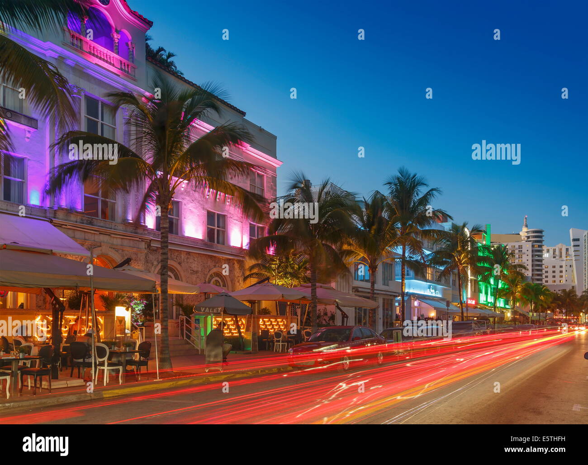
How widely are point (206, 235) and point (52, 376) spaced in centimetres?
1761

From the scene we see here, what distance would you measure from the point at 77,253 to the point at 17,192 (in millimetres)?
5327

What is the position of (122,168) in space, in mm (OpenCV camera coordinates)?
(-4795, -1805, 16266)

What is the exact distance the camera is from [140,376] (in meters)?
16.2

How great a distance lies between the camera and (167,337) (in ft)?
56.4

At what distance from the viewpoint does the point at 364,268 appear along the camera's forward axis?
46.7 metres

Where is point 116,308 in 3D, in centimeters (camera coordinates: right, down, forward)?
(-672, 286, 2194)

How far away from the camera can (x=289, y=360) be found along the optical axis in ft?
59.8

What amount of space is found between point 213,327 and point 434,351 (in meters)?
10.5

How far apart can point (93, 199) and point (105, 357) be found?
1140cm

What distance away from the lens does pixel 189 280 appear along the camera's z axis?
29.3 m

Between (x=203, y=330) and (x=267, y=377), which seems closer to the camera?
(x=267, y=377)

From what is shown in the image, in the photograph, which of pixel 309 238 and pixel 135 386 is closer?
pixel 135 386

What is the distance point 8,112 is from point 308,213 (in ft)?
40.7

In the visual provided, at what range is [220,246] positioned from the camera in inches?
1271

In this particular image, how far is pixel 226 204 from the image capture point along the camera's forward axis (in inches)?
1314

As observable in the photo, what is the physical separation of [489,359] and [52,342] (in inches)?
627

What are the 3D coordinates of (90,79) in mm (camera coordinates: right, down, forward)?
(-8601, -6444, 24516)

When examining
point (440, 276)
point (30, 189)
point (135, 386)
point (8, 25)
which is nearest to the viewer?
point (8, 25)

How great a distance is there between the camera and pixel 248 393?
12883mm
